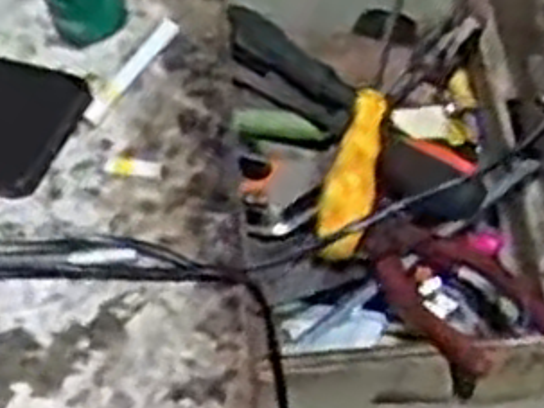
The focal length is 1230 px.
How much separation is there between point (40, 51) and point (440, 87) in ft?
0.87

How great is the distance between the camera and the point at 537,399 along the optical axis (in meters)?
0.64

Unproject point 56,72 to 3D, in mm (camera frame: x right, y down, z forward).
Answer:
(-111, -67, 644)

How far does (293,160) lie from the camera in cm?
72.2

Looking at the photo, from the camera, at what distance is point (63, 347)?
1.756 ft

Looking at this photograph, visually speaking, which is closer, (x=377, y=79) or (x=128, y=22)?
(x=128, y=22)

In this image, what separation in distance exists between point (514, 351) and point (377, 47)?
0.27 meters

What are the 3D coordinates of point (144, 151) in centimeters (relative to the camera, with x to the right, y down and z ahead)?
(-6.3, -2.6, 61.4)

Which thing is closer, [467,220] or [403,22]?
[467,220]

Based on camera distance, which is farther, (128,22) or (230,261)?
(128,22)

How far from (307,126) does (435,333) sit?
0.620 feet

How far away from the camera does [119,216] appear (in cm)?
58.1

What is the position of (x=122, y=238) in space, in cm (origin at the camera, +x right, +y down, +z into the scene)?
(-6.9, 1.6, 56.9)

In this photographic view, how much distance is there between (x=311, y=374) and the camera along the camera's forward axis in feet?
1.97

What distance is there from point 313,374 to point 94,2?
224 mm

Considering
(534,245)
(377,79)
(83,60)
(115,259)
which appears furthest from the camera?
(377,79)

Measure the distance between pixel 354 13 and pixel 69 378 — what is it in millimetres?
382

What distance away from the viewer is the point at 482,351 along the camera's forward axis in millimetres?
601

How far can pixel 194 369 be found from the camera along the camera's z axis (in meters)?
0.53

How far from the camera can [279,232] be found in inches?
27.68

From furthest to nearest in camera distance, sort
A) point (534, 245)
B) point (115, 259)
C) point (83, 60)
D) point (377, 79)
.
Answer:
point (377, 79), point (534, 245), point (83, 60), point (115, 259)

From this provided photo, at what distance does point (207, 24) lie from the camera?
0.66 metres

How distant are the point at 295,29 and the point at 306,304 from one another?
0.21 meters
